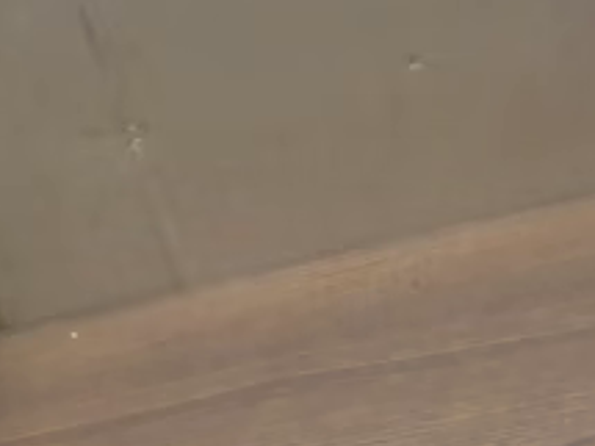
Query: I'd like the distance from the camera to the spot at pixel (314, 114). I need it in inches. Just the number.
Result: 24
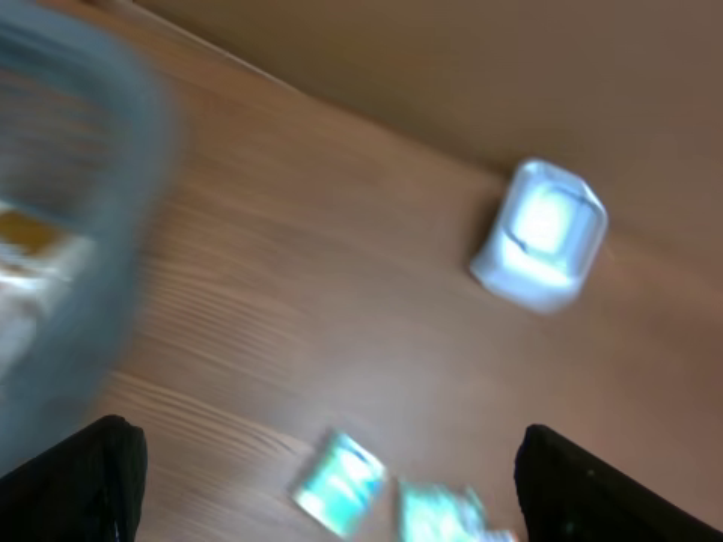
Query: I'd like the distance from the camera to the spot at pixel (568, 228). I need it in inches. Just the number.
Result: 21
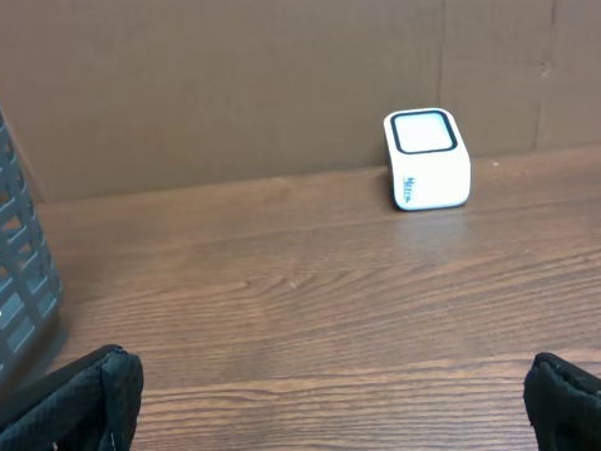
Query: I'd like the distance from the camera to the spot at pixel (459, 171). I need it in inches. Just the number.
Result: 18
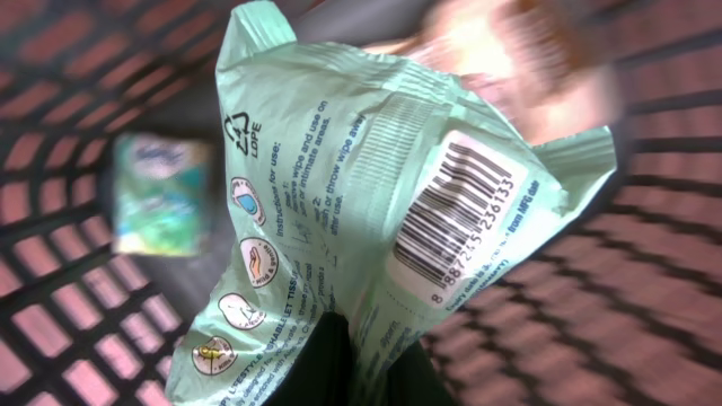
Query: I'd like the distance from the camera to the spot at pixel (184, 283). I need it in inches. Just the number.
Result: 10
